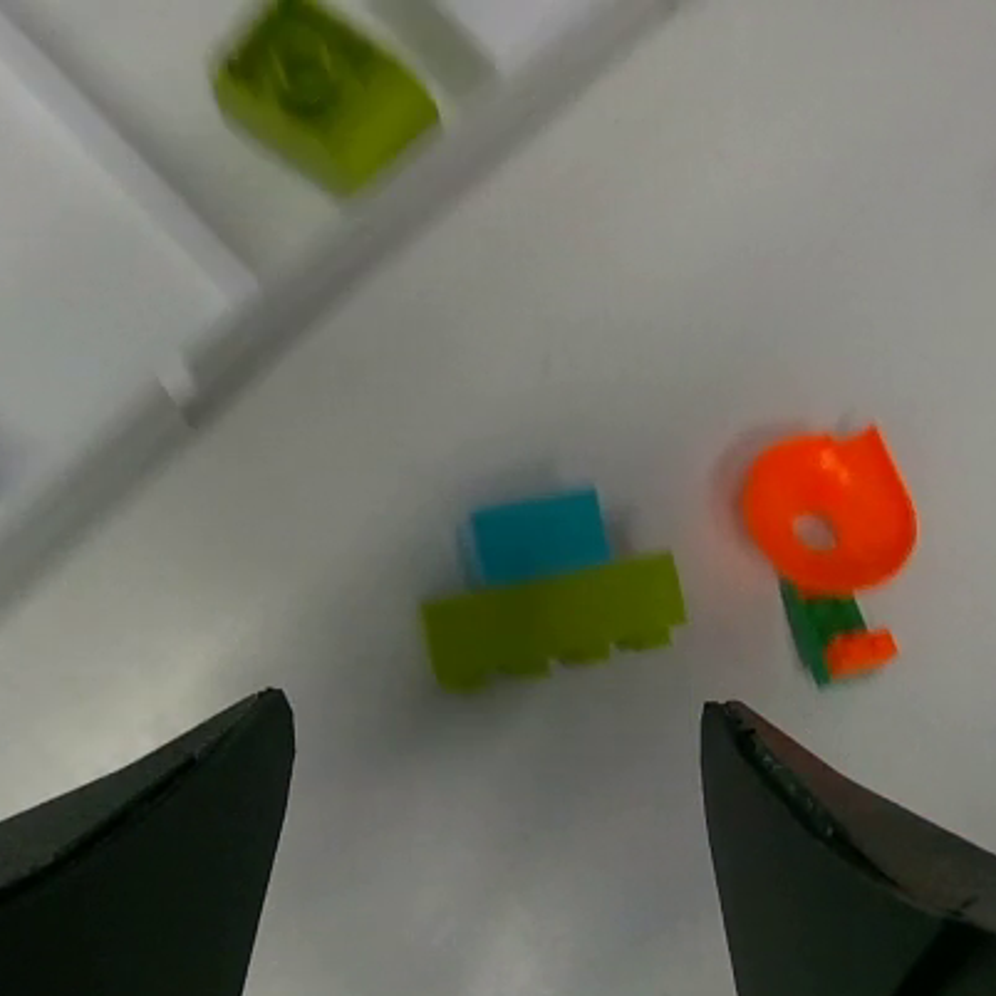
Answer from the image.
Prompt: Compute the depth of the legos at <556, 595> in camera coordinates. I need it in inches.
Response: 8.7 inches

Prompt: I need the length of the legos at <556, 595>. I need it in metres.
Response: 0.060 metres

